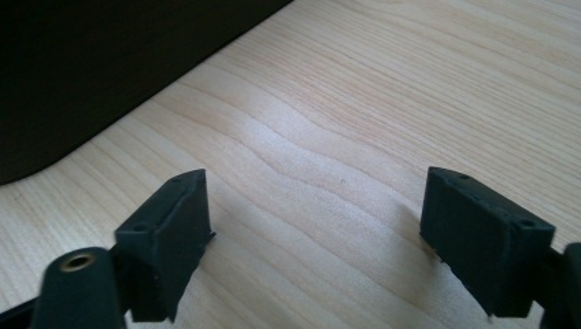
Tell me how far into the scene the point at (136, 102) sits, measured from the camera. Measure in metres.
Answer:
Maybe 0.128 metres.
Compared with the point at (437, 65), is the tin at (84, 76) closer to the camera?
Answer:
Yep
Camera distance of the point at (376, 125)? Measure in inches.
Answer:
Depth: 5.0 inches.
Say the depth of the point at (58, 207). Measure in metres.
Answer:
About 0.107 metres.
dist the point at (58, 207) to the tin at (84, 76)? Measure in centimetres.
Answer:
Approximately 4.8 centimetres.
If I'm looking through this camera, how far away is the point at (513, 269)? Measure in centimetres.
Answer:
Roughly 6.1 centimetres.
